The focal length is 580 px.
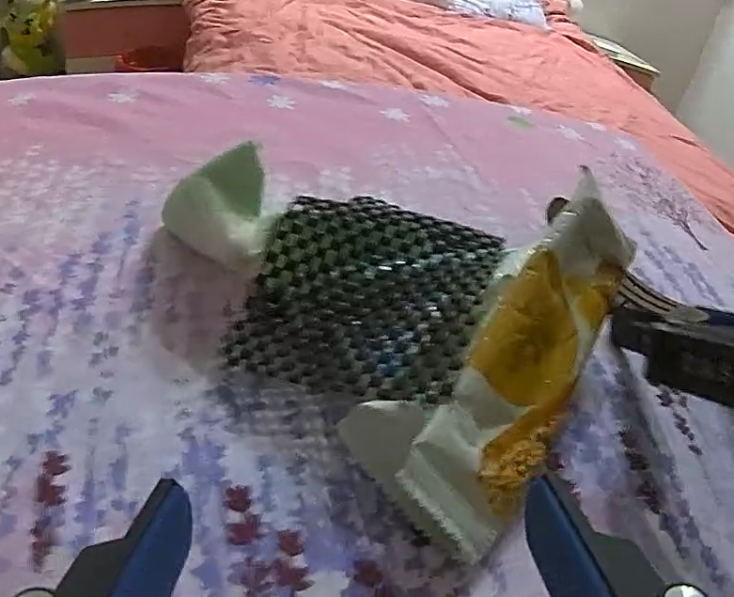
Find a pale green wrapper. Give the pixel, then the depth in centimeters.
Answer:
(220, 204), 20.0 centimeters

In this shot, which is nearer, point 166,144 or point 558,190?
point 166,144

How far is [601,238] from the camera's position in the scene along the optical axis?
0.662 feet

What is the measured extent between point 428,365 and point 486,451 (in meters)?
0.031

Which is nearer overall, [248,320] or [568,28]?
[248,320]

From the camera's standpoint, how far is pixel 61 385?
17.4 cm

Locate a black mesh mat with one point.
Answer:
(366, 298)

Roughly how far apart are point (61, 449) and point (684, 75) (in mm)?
3473

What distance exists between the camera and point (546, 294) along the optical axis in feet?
0.603

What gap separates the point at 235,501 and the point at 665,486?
6.20 inches

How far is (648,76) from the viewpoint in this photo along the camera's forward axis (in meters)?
2.251

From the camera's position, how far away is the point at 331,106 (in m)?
0.384

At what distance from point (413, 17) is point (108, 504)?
184.8 centimetres

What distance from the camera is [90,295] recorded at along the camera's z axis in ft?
0.685

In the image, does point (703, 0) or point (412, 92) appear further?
point (703, 0)

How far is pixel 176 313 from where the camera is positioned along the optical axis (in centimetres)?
21.0

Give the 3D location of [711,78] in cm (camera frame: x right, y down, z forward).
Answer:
(191.5, -127.1, 265.1)

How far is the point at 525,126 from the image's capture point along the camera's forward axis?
43.4 centimetres

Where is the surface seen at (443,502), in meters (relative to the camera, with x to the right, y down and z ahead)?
(0.020, 0.054, 0.145)
